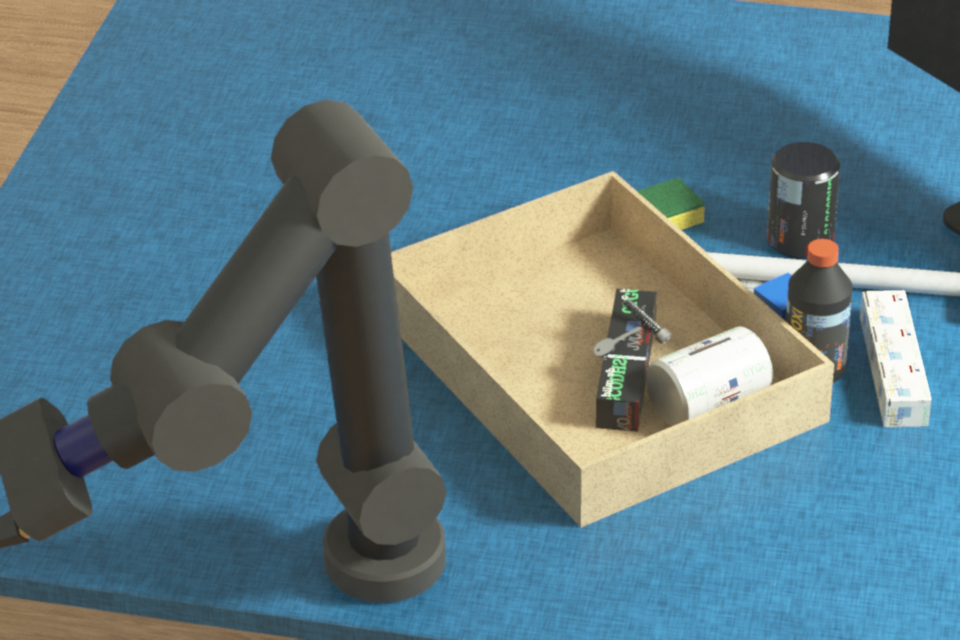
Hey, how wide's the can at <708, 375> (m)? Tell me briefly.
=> 0.07 m or so.
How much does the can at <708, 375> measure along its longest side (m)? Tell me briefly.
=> About 0.13 m, I think.
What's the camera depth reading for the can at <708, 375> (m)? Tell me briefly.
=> Looks like 2.67 m.
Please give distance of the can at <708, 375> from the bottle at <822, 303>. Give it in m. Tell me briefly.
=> Close to 0.14 m.
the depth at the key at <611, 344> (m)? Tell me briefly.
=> Around 2.74 m.
